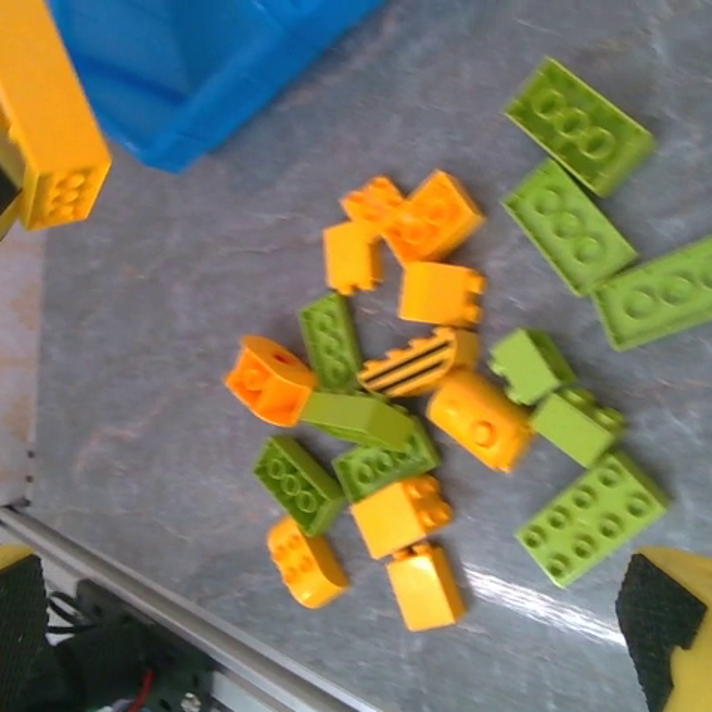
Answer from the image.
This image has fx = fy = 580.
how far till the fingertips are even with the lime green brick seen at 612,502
About 13.5 cm
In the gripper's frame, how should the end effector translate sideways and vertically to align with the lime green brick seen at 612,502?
Right: 12.7 cm, down: 10.2 cm
